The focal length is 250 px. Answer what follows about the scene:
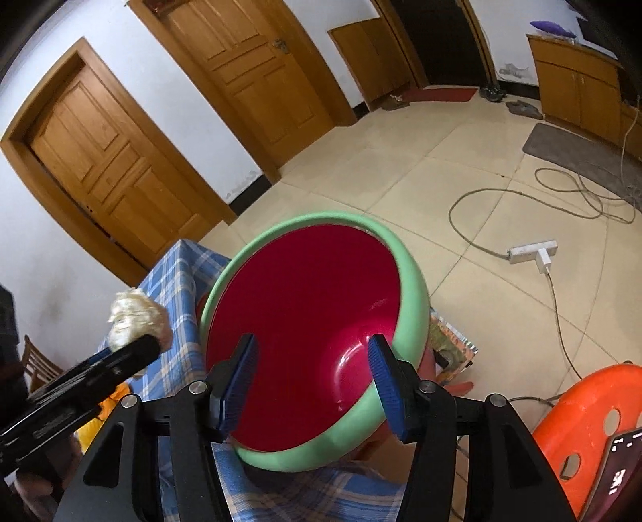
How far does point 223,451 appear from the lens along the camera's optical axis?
5.14 inches

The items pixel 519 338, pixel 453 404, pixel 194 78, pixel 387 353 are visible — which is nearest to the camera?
pixel 453 404

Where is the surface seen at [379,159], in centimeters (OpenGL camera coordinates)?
(37.3, 67.1, -130.4)

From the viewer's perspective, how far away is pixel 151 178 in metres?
1.46

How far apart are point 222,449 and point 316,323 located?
260 mm

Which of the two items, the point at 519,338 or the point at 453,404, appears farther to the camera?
the point at 519,338

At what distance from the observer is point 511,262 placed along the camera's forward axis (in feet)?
1.94

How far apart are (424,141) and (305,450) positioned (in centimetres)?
154.8

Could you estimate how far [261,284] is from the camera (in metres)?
0.31

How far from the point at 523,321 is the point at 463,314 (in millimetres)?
188

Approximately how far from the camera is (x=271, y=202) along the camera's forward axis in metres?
1.63

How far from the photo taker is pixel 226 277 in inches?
11.36

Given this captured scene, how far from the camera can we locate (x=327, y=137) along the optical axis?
1929mm

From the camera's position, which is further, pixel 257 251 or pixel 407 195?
pixel 407 195

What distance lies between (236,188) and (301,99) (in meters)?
0.99

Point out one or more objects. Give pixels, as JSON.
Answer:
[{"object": "white power strip", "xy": [534, 251]}]

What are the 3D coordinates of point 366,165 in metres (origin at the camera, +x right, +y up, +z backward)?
(0.299, 0.641, -1.332)

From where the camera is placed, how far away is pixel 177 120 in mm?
1200
